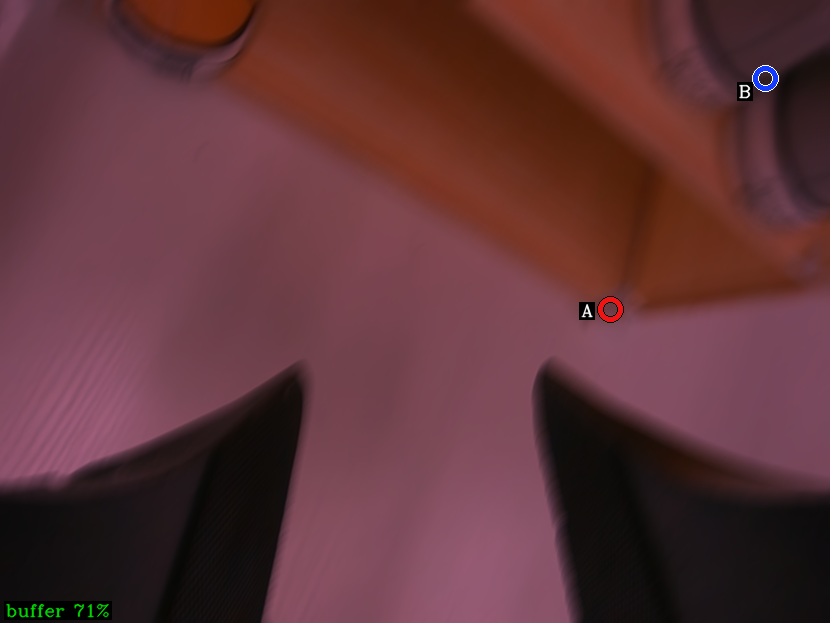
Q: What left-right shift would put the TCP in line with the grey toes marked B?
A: 15.2 centimeters to the right
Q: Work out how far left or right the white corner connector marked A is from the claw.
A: 14.4 centimeters to the right
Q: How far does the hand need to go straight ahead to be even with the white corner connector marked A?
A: about 16.6 centimeters
